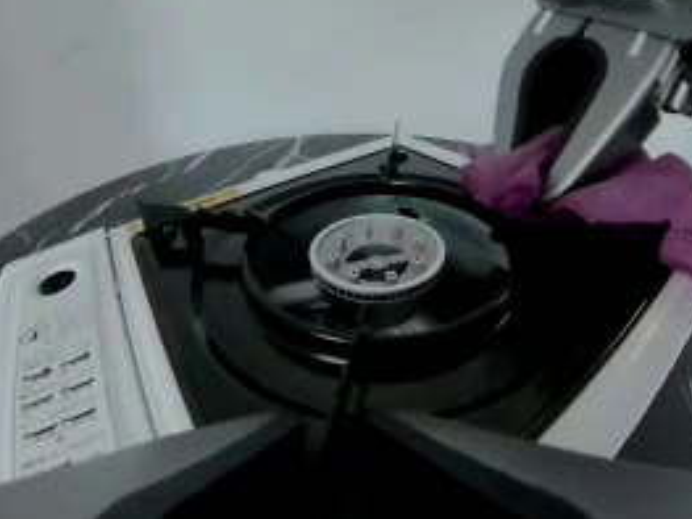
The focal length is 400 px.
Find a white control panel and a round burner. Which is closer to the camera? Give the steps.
White control panel: pixel (59, 364), depth ≈ 14.0 cm
Round burner: pixel (374, 256), depth ≈ 20.6 cm
Comparison: 14.0 < 20.6
Closer: white control panel
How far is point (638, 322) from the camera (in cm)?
13.7
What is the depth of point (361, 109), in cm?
88.2
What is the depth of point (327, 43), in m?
0.790
